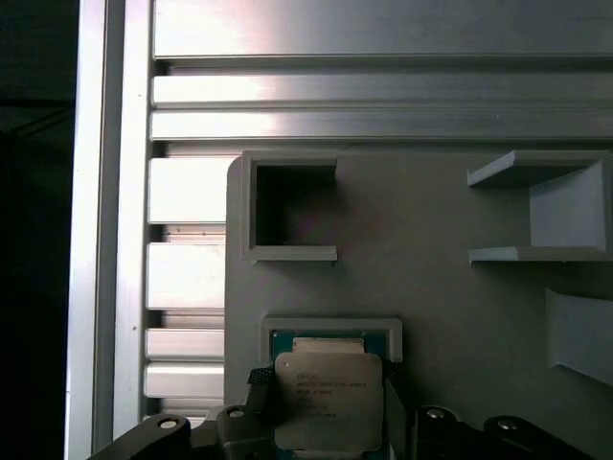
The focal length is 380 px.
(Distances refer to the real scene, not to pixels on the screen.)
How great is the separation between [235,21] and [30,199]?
112.4 cm

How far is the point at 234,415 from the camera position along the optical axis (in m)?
0.11

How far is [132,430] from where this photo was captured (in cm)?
10.1

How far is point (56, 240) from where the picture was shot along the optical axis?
1.03 m

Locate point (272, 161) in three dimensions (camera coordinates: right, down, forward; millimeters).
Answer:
(-11, -26, 135)

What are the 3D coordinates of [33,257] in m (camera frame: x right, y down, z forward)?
(-0.744, 0.064, 1.031)

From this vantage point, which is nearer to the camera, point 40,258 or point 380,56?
point 380,56

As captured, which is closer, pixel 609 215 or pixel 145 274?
pixel 609 215

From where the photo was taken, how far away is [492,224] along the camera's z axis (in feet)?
0.55

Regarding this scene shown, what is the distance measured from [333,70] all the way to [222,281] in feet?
0.37

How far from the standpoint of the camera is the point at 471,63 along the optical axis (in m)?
0.18

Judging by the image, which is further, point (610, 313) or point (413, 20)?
point (413, 20)

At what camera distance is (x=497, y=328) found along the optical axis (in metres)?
0.17

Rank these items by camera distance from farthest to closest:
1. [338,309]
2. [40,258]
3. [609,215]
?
1. [40,258]
2. [338,309]
3. [609,215]

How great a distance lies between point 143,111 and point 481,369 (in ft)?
0.64

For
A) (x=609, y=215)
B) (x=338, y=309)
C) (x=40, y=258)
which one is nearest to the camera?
(x=609, y=215)

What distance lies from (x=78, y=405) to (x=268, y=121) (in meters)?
0.16

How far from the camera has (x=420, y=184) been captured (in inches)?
6.66

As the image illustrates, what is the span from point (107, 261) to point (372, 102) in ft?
0.48

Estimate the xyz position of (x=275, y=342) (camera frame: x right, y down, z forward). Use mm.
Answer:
(-12, 44, 155)

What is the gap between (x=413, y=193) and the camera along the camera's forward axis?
6.65 inches

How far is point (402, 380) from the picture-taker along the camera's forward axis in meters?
0.14

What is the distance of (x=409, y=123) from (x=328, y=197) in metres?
0.05
